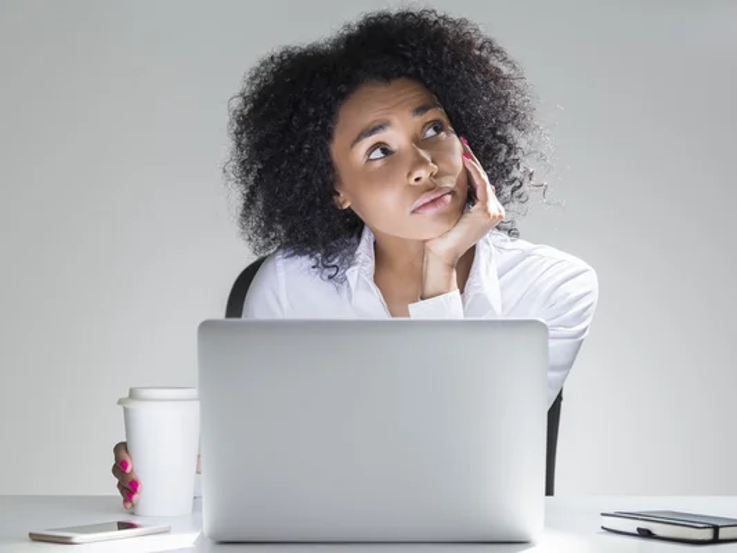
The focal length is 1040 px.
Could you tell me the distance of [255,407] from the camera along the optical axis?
105 cm

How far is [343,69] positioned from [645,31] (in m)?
1.99

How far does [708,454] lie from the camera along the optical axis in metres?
3.97

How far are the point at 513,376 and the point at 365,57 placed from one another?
1.54m

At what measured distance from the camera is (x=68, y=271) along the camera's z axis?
3860 mm

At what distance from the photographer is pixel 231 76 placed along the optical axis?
12.9ft

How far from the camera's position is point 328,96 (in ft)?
8.09

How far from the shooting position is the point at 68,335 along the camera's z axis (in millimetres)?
3846

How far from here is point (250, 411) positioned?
3.46 feet

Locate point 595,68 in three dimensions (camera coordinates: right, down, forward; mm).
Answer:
(877, -804, 4002)

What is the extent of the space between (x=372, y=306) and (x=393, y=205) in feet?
0.76

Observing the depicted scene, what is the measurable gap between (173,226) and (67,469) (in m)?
0.98

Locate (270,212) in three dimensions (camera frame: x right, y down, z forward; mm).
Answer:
(-251, -164, 2649)

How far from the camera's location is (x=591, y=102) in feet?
13.1

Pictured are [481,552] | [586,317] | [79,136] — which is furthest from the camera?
[79,136]

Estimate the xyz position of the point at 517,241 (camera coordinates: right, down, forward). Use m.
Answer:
(0.34, -0.08, 2.39)

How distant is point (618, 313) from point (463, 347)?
3001mm

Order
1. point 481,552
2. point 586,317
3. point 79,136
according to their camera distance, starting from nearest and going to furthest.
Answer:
point 481,552 → point 586,317 → point 79,136

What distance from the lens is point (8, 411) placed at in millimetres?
3839

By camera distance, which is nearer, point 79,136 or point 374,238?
point 374,238

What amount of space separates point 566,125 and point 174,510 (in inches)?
116

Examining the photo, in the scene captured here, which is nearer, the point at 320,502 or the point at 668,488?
the point at 320,502
